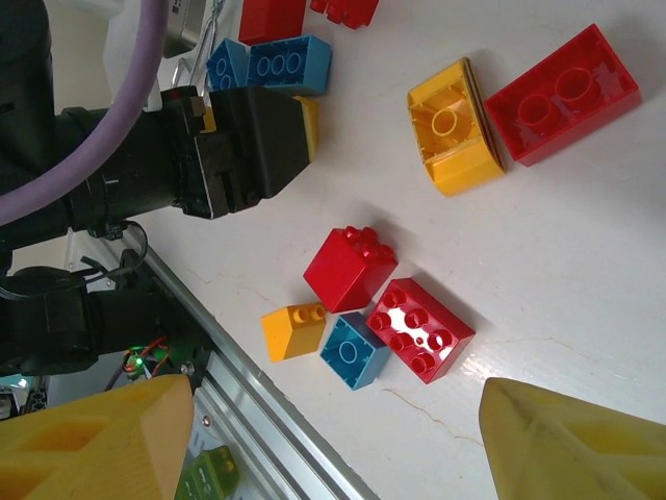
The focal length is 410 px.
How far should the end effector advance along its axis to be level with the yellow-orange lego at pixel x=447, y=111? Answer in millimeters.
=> Looks like 138 millimeters.
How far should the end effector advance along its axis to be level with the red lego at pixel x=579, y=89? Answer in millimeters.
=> Looks like 106 millimeters.
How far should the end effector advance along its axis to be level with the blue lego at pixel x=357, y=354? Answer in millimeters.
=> Looks like 114 millimeters.
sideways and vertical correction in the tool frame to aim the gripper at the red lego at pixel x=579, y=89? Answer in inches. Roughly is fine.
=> In gripper coordinates, pointing the fingers straight at the red lego at pixel x=579, y=89 calls for a shift of 4 inches right and 2 inches up.
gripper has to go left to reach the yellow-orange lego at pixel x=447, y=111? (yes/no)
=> No.
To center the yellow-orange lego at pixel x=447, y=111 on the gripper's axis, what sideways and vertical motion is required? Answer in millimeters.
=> To center the yellow-orange lego at pixel x=447, y=111 on the tool axis, the gripper moves 54 millimeters right and 43 millimeters up.
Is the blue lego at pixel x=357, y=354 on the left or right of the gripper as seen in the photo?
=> For the blue lego at pixel x=357, y=354, it's right.
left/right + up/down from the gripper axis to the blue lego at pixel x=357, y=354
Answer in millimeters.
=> Aligning the claw with the blue lego at pixel x=357, y=354 in gripper coordinates takes 13 millimeters right and 87 millimeters down.
